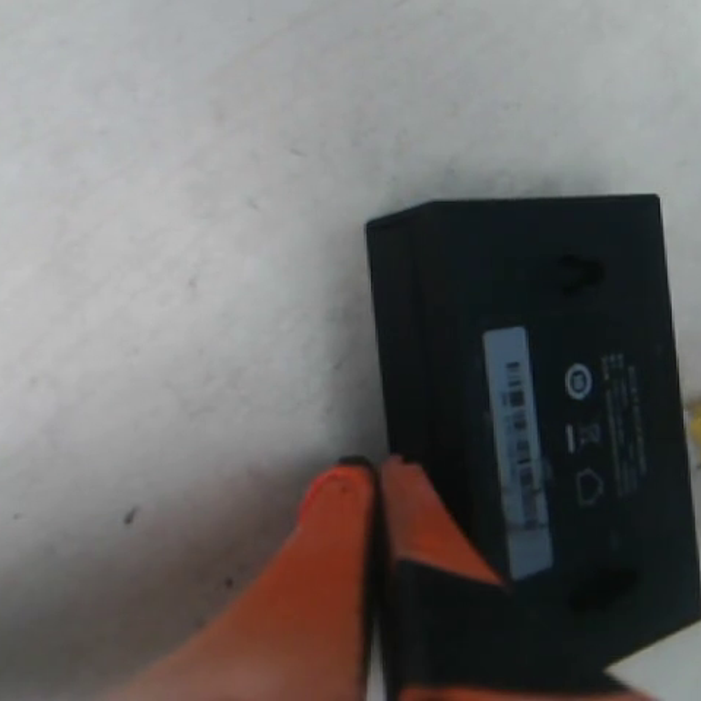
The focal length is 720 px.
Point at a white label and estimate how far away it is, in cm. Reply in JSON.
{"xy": [517, 446], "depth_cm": 11.9}
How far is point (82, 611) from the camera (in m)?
0.11
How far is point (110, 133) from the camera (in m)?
0.11
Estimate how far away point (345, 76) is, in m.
0.13
